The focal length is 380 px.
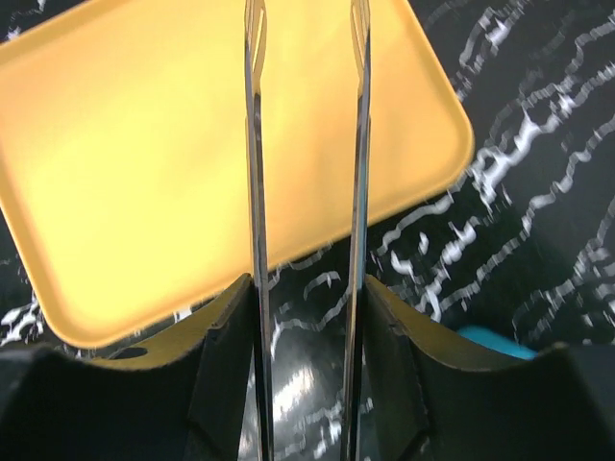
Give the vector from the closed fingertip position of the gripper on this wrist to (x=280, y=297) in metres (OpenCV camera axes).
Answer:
(-0.019, 0.023, 0.104)

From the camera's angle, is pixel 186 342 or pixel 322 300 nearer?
pixel 186 342

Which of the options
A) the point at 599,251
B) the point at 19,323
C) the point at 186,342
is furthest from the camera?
the point at 19,323

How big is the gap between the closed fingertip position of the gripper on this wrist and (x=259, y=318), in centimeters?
2.3

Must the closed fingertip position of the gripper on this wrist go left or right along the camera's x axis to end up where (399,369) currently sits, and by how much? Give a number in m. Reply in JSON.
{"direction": "right", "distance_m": 0.022}

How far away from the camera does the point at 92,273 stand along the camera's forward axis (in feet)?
0.851

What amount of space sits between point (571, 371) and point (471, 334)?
21.8 centimetres

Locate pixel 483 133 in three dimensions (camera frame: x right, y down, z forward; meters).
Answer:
(0.115, -0.067, 0.249)

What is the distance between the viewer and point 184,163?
25.9 cm

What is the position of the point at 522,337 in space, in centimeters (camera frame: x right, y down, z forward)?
(13.7, 6.7, 24.2)

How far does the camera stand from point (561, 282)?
0.242 metres

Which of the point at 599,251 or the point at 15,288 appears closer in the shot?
the point at 599,251

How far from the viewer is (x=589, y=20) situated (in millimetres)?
248

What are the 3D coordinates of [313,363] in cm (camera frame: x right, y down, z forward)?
(0.2, 8.6, 25.0)

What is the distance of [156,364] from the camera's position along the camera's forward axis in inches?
2.46

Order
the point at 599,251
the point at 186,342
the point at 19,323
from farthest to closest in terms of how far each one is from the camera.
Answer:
the point at 19,323 > the point at 599,251 > the point at 186,342

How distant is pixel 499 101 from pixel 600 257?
0.121 meters

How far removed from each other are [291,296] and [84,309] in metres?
0.145

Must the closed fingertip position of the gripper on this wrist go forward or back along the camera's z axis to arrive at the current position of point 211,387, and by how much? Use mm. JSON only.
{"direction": "back", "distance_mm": 65}

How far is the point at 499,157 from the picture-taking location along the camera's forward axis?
24.8cm

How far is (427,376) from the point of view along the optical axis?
0.213ft

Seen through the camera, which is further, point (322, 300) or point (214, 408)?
point (322, 300)

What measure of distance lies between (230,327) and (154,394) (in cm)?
4.7

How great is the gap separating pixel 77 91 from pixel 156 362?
0.275 metres

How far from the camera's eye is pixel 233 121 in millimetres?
258

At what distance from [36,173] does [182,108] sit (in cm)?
11.5

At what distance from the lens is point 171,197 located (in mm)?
258
